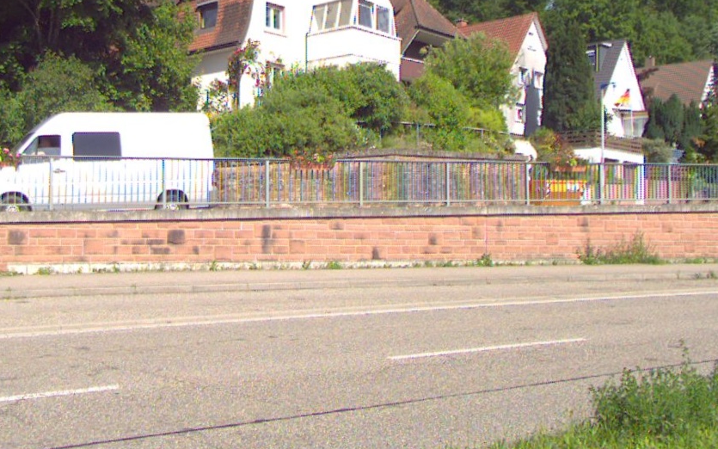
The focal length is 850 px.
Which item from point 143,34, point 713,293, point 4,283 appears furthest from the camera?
point 143,34

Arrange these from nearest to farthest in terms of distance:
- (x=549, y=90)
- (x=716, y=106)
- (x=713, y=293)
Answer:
1. (x=713, y=293)
2. (x=549, y=90)
3. (x=716, y=106)

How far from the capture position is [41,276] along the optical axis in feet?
42.5

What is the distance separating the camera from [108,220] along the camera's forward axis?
15.7 metres

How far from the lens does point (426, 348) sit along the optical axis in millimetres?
8676

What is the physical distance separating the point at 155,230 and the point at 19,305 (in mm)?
6001

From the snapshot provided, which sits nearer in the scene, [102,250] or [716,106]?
[102,250]

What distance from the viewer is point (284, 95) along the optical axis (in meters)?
25.7

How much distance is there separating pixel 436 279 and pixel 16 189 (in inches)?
351

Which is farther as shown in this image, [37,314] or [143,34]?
[143,34]

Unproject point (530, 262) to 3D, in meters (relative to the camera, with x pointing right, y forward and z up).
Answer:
(3.48, 18.76, -0.76)

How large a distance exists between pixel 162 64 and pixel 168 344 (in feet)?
73.4

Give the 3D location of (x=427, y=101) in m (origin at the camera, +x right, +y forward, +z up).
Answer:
(2.26, 30.47, 4.14)

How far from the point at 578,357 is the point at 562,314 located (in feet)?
10.8

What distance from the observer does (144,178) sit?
18289 millimetres

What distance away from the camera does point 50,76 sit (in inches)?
873

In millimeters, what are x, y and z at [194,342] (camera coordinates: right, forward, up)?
(-1679, 8524, -1160)

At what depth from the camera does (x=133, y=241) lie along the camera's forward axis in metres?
16.0

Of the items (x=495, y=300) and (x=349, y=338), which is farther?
(x=495, y=300)

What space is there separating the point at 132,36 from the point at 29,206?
16.2m

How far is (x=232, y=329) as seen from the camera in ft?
30.8

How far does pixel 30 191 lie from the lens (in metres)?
14.9

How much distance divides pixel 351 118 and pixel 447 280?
1227 cm
